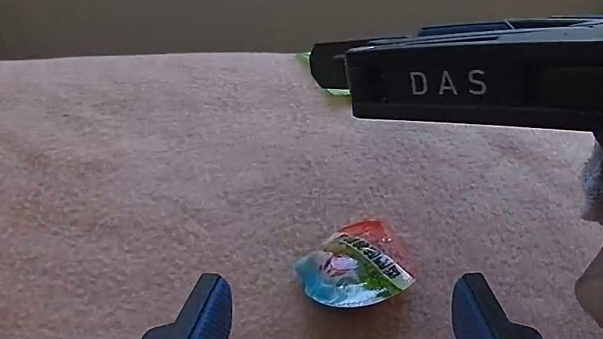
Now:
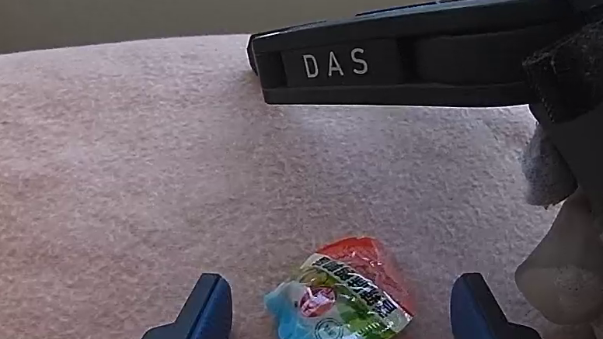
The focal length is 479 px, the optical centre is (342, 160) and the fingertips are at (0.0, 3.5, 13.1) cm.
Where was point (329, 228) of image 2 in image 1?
[348, 214]
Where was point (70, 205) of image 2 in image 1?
[127, 185]
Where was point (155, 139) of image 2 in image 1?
[200, 136]
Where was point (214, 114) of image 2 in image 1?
[250, 118]
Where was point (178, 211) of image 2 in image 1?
[221, 194]
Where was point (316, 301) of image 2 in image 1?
[337, 266]
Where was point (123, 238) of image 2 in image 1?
[174, 214]
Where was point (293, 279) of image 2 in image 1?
[318, 250]
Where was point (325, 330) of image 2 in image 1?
[345, 288]
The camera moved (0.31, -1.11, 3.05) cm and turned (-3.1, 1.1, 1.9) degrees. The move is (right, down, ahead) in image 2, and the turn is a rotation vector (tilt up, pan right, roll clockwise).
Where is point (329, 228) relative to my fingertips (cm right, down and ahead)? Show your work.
In image 1: (348, 214)
Lens distortion: small
With the camera's turn undone = (348, 214) rotated by (3.1, -1.1, -1.9) degrees = (340, 188)
Disparity in y = 188 - 228 = -40 px
Pixels from centre = 188 - 160 = 28 px
Depth = (focal length * move down - pixels from centre * move ahead) / disparity = (479 * (-1.11) - 28 * 3.05) / (-40) = (-531.69 - 85.4) / (-40) = -617.09 / (-40) = 15.4 cm
Right of the camera = (x - centre x) * depth / focal length = (329 - 342) * 15.4 / 479 = -0.4 cm
Down from the camera = (y - centre y) * depth / focal length = (228 - 160) * 15.4 / 479 = 2.2 cm
From the fingertips = (right, down, depth) - fingertips = (-0.4, 2.2, 15.4) - (0.0, 3.5, 13.1) = (-0.4, -1.3, 2.3) cm
Is that point where the fingertips would close? no
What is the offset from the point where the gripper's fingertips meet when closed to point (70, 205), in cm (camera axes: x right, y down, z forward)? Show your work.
In image 1: (127, 185)
Lens distortion: too large to triangulate
Depth ≈ 13.4 cm
Right of the camera ≈ -8.6 cm
Down from the camera ≈ 1.4 cm
From the fingertips = (right, down, depth) - fingertips = (-8.6, 1.4, 13.4) - (0.0, 3.5, 13.1) = (-8.6, -2.1, 0.3) cm
Is that point where the fingertips would close? no
